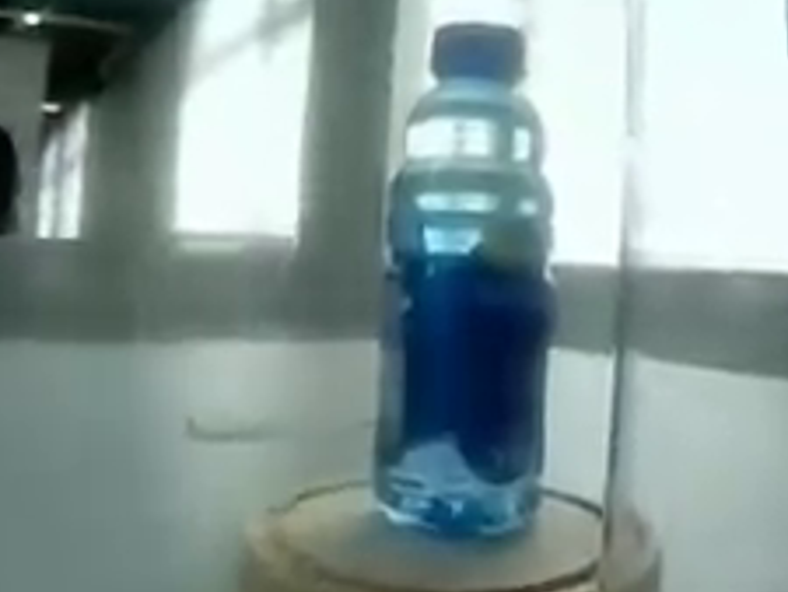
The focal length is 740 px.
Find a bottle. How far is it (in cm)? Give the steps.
Position in the image: (467, 211)
Opposite edges: (387, 276), (552, 284)
Size in pixels = √((552 − 387)² + (284 − 276)²) = 165 px
Physical size ≈ 6.6 cm
Distance from the camera = focal length × physical size ÷ size in pixels = 740 × 6.6 ÷ 165 = 29.6 cm
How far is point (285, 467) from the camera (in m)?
0.466
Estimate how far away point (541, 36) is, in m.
1.886
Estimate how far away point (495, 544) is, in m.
0.298
